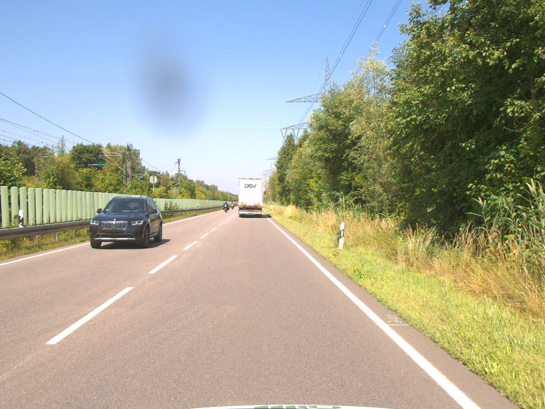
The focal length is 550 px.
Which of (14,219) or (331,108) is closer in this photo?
(14,219)

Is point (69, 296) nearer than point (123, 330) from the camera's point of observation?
No

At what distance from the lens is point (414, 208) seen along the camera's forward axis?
21604mm

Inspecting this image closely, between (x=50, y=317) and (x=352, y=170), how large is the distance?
2850cm

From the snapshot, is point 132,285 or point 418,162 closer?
point 132,285

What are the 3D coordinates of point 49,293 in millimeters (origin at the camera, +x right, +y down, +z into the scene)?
(-3714, 1418, 9149)

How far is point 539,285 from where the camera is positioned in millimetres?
8278

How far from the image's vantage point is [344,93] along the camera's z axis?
34.6 metres

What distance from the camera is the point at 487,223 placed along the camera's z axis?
15.1m

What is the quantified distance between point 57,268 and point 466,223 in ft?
34.9

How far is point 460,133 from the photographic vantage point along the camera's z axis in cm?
1599

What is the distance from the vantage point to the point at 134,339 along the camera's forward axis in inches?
240

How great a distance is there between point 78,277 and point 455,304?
723 centimetres

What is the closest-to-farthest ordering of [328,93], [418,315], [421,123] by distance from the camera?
[418,315] → [421,123] → [328,93]

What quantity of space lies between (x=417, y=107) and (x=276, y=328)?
455 inches

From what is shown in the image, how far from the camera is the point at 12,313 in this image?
24.7 feet

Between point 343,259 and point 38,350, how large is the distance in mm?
9367

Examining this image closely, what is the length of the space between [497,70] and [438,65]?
4.63 feet

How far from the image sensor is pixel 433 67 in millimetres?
14198

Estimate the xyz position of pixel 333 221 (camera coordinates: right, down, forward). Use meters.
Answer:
(2.87, 0.77, 25.71)

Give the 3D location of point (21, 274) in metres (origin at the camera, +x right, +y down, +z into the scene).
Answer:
(-5.26, 1.40, 11.50)

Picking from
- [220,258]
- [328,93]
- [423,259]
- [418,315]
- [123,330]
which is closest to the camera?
[123,330]

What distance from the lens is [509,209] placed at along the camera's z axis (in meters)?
12.7
